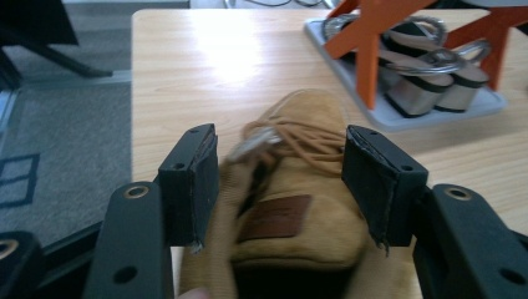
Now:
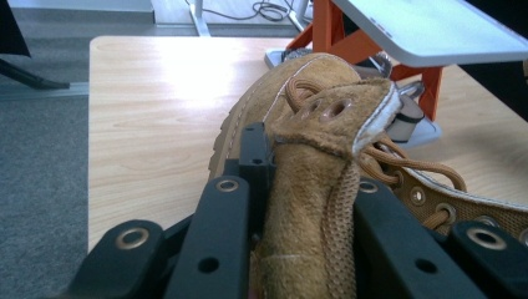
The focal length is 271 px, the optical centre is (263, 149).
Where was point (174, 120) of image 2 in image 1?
[214, 86]
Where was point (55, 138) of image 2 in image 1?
[100, 122]
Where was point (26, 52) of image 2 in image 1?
[76, 43]
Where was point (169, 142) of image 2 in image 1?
[209, 107]
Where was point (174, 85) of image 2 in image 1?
[213, 53]
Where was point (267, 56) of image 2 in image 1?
[306, 26]
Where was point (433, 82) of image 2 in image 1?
[498, 48]
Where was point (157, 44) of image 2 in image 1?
[194, 16]
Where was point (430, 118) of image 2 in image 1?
[491, 88]
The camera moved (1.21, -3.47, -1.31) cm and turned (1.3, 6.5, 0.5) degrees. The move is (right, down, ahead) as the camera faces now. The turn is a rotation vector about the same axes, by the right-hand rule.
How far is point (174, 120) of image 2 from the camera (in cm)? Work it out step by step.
Match in image 1: (214, 86)
Lens distortion: small
Corrected for the turn = (214, 86) rotated by (-1.3, -6.5, -0.5) degrees = (181, 91)
Shift in y = 91 − 120 = -29 px
Pixels from centre = 91 − 149 = -58 px
Depth = (focal length × move down − pixels from centre × move ahead) ÷ shift = (271 × (-3.47) − (-58) × (-1.31)) ÷ (-29) = (-940.37 − 75.98) ÷ (-29) = -1016.35 ÷ (-29) = 35.0 cm
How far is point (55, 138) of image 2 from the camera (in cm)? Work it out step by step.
Match in image 1: (100, 122)
Lens distortion: small
Corrected for the turn = (100, 122) rotated by (-1.3, -6.5, -0.5) degrees = (55, 128)
Shift in y = 128 − 138 = -10 px
Pixels from centre = 128 − 149 = -21 px
Depth = (focal length × move down − pixels from centre × move ahead) ÷ shift = (271 × (-3.47) − (-21) × (-1.31)) ÷ (-10) = (-940.37 − 27.51) ÷ (-10) = -967.88 ÷ (-10) = 96.8 cm
